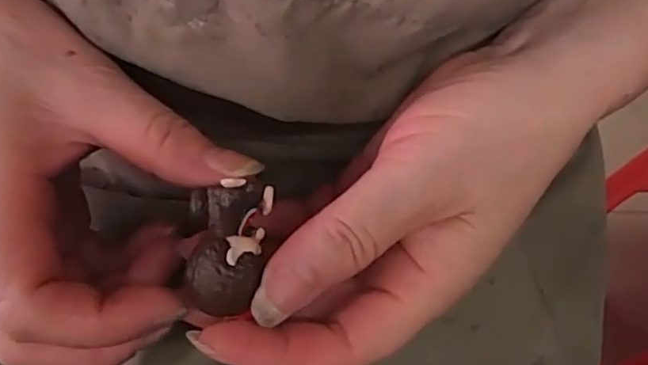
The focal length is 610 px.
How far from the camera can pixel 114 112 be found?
19.2 centimetres

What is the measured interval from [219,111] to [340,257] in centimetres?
9.8

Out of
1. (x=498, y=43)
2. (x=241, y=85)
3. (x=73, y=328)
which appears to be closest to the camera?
(x=73, y=328)

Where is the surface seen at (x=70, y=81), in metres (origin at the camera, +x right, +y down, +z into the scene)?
(-0.079, -0.032, 0.191)

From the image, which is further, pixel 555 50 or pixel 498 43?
pixel 498 43

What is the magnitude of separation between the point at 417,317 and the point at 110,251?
0.399 ft

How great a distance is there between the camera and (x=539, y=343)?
0.862 ft

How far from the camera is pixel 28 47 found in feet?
0.633

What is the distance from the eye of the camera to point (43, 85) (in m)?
0.189

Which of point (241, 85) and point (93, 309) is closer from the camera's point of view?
point (93, 309)

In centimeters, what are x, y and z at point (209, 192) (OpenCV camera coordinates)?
(-3.5, 0.3, 18.7)

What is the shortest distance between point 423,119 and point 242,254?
2.66 inches

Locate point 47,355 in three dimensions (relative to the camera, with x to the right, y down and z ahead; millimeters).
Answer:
(-85, 53, 187)

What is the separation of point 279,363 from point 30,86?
0.112m

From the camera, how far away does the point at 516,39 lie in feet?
0.709

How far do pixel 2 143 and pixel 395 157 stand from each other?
114 mm

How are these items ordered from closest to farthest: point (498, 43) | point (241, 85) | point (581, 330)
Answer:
1. point (241, 85)
2. point (498, 43)
3. point (581, 330)

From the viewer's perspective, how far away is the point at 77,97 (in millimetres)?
191

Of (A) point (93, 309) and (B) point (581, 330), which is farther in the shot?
(B) point (581, 330)

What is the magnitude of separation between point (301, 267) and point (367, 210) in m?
0.026

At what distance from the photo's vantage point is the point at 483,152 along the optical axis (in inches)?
7.21

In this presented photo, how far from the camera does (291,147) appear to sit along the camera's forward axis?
0.810 feet

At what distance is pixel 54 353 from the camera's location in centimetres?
18.7
